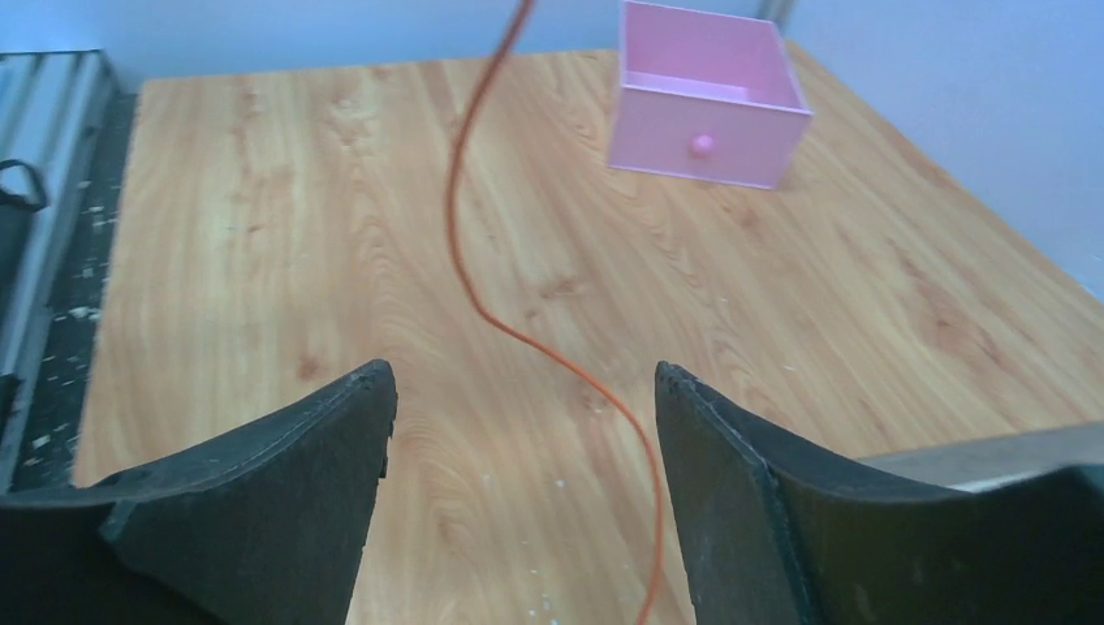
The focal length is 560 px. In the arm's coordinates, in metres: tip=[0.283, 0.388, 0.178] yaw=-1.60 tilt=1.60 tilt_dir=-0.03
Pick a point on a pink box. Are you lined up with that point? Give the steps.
Pink box: pixel (715, 116)
Going straight down, the gripper lands at: (495, 566)
Error right in the picture ≈ 0.149 m
Error up in the picture ≈ 0.317 m
Picture right, in the arm's axes = (cos(yaw), sin(yaw)) = (cos(-1.60), sin(-1.60)) = (-0.029, -1.000)
Picture up, in the arm's axes = (-sin(yaw), cos(yaw)) = (1.000, -0.029)
Move = error right × picture right + error up × picture up = 0.149 × (-0.029, -1.000) + 0.317 × (1.000, -0.029) = (0.313, -0.158) m
New position = tip + move = (0.283, 0.388) + (0.313, -0.158) = (0.596, 0.230) m
Length of the move = √(0.313² + (-0.158)²) = 0.351 m
Lined up (within 0.02 m)? 0.351 ≥ 0.02, so no
